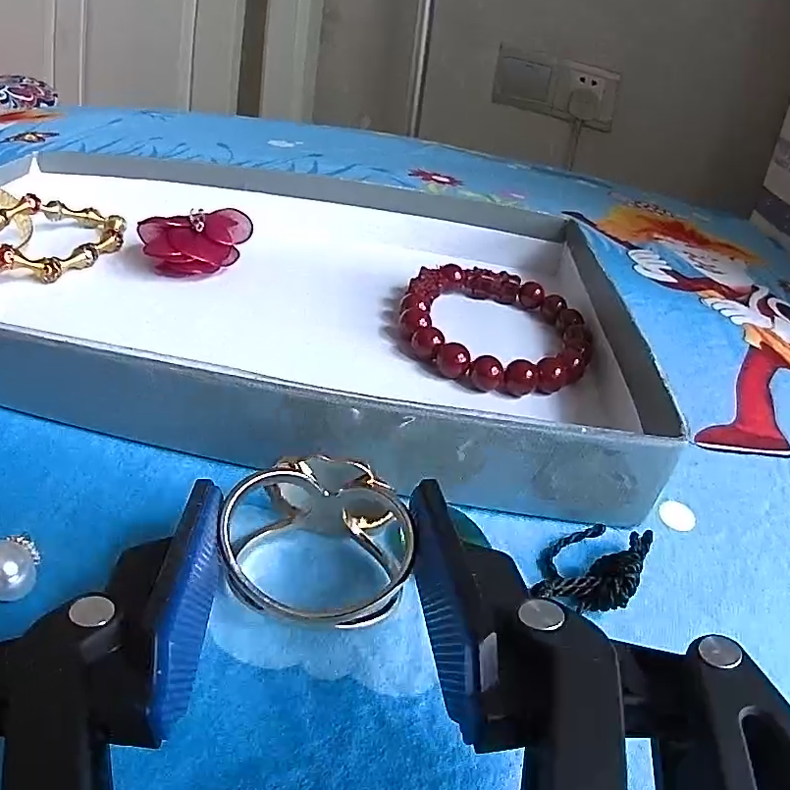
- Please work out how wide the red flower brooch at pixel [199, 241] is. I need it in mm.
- 27 mm
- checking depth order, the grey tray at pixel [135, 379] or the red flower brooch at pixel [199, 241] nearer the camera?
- The grey tray
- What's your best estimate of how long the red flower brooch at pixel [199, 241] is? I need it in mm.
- 43 mm
